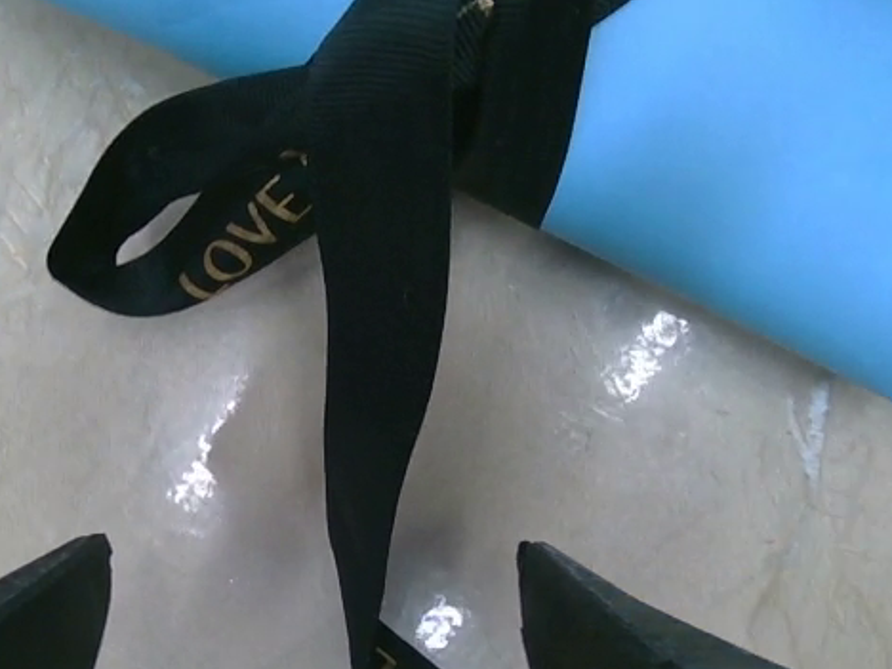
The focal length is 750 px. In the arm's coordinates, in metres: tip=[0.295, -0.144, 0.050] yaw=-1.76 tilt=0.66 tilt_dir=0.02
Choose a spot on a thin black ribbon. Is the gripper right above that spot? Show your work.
Thin black ribbon: pixel (445, 82)
Spot straight below the gripper: (328, 528)
Error right in the image ≈ 0.024 m
Error up in the image ≈ 0.080 m
Image right, in the arm's axes = (cos(yaw), sin(yaw)) = (cos(-1.76), sin(-1.76)) = (-0.188, -0.982)
Image up, in the arm's axes = (-sin(yaw), cos(yaw)) = (0.982, -0.188)
Move = error right * image right + error up * image up = 0.024 * (-0.188, -0.982) + 0.080 * (0.982, -0.188) = (0.074, -0.039) m
Target = tip + move = (0.295, -0.144) + (0.074, -0.039) = (0.369, -0.183) m
Length of the move = sqrt(0.074^2 + (-0.039)^2) = 0.084 m
Lined up (within 0.02 m)? 0.084 >= 0.02, so no
